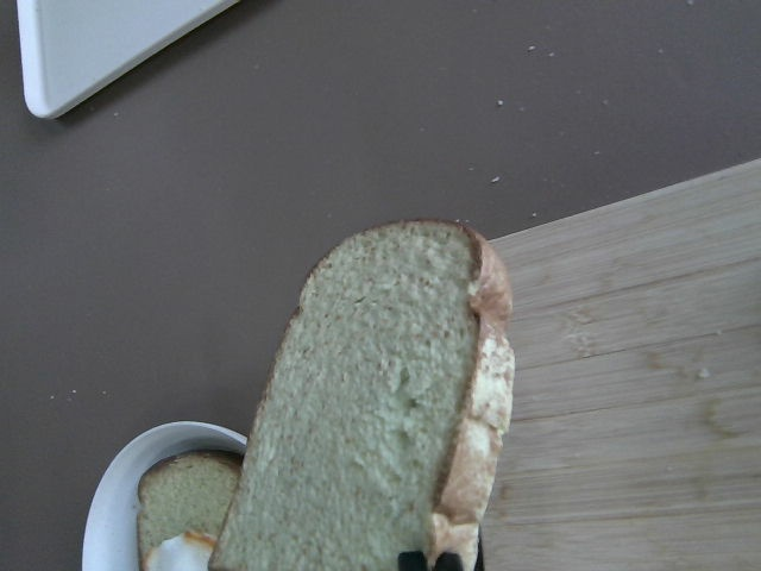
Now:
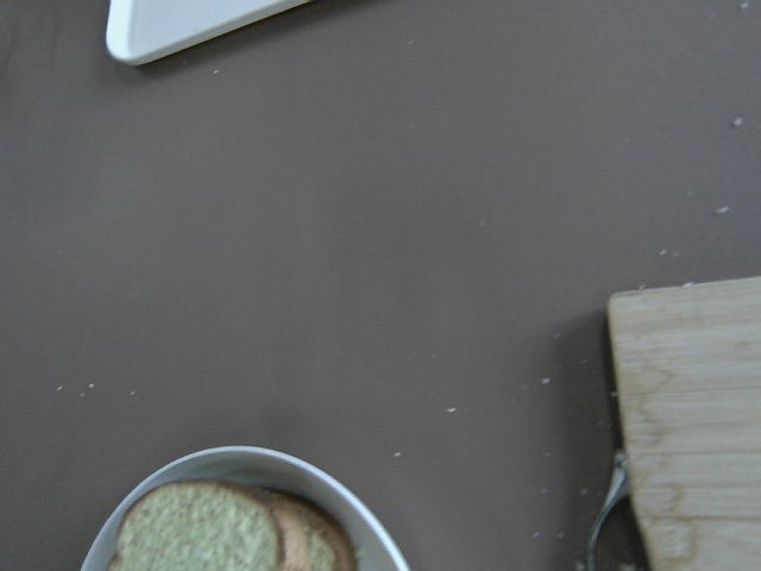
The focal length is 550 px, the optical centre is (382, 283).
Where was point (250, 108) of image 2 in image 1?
[148, 143]
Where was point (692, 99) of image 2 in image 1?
[467, 88]
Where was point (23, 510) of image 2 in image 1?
[46, 495]
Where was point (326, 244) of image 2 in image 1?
[221, 251]
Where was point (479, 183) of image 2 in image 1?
[323, 183]
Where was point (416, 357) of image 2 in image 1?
hidden
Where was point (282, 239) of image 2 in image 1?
[189, 252]
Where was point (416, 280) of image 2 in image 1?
[289, 270]
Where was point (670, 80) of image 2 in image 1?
[450, 73]
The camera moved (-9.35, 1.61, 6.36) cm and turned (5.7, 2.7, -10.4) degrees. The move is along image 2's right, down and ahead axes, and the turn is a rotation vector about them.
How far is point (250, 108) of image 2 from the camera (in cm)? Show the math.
Same point in image 1: (148, 143)
Lens distortion: small
With the camera's turn undone = (148, 143) rotated by (-5.7, -2.7, 10.4) degrees = (147, 156)
Parallax in x = 147 - 250 = -103 px
Pixels from centre = 147 - 382 = -235 px
Depth = (focal length * move right - pixels from centre * move ahead) / parallax = (550 * (-9.35) - (-235) * 6.36) / (-103) = (-5142.5 - (-1494.6)) / (-103) = -3647.9 / (-103) = 35.4 cm
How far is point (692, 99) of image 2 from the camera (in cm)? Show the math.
Same point in image 1: (467, 88)
Lens distortion: small
With the camera's turn undone = (467, 88) rotated by (-5.7, -2.7, 10.4) degrees = (466, 164)
Parallax in x = 466 - 692 = -226 px
Pixels from centre = 466 - 382 = 84 px
Depth = (focal length * move right - pixels from centre * move ahead) / parallax = (550 * (-9.35) - 84 * 6.36) / (-226) = (-5142.5 - 534.24) / (-226) = -5676.74 / (-226) = 25.1 cm
